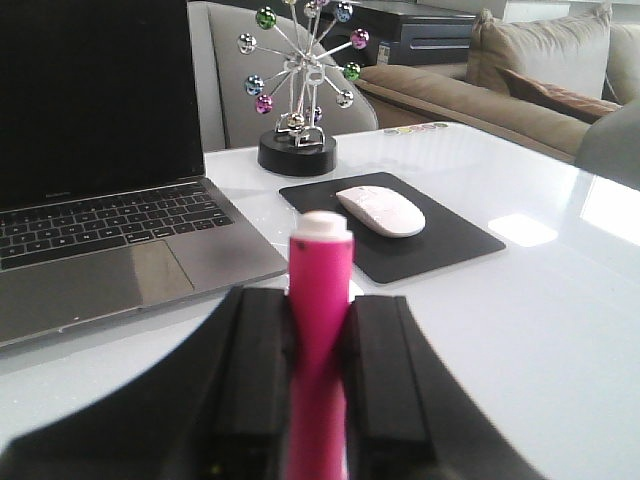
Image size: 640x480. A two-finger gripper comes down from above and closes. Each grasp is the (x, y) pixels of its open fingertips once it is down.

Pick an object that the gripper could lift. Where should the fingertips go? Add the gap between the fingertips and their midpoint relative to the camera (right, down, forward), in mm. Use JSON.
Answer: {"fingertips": [[368, 236], [427, 223]], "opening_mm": 77, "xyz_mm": [80, 12, 504]}

